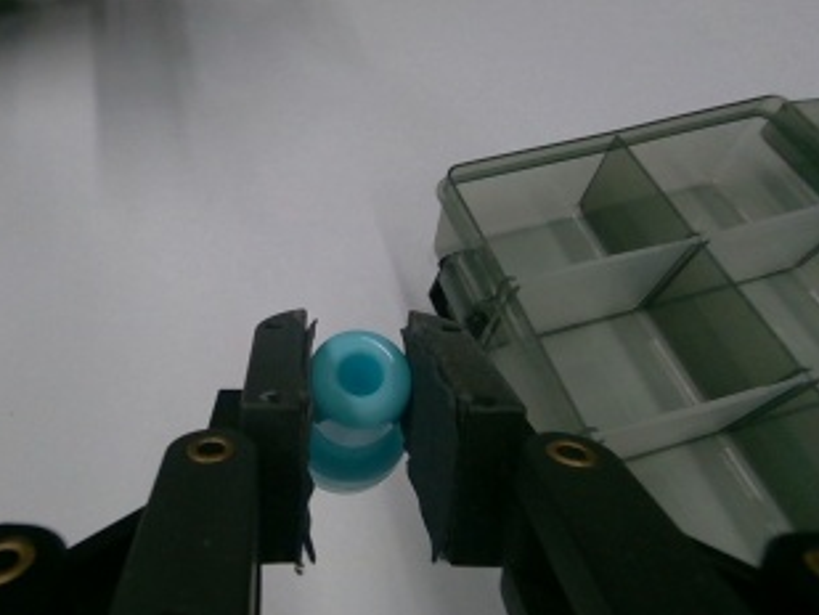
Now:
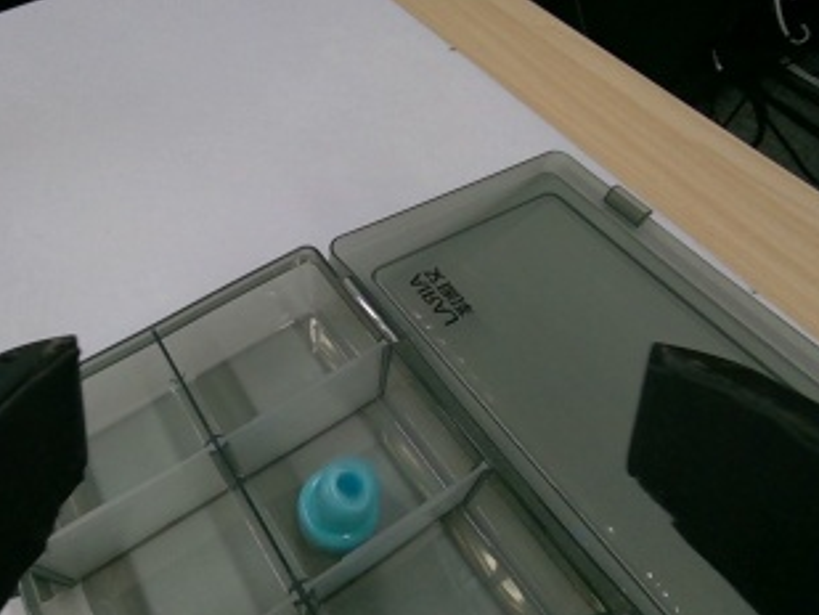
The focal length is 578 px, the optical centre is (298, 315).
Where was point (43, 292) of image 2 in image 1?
[429, 113]
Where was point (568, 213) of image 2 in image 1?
out of view
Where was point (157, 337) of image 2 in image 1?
[622, 143]
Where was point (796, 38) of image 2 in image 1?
out of view
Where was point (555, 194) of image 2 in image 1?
out of view
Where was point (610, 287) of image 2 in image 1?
out of view
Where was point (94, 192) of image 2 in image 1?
[473, 40]
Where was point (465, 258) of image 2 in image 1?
out of view
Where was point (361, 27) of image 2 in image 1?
out of view
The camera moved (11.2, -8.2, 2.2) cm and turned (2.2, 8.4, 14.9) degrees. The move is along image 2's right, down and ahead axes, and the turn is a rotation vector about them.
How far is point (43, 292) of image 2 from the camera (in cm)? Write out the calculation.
Same point in image 1: (429, 113)
Lens distortion: small
Without the rotation = (429, 113) rotated by (-2.2, -8.4, -14.9) degrees = (291, 125)
Disparity in x = 291 - 43 = 248 px
Pixels from centre = 291 - 298 = -7 px
Depth = (focal length * move right - pixels from centre * move ahead) / disparity = (578 * 11.2 - (-7) * 2.2) / 248 = (6473.6 - (-15.4)) / 248 = 6489 / 248 = 26.2 cm
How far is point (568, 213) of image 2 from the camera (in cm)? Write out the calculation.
Same point in image 1: out of view, so can't triangulate
Estimated depth ≈ 25.4 cm
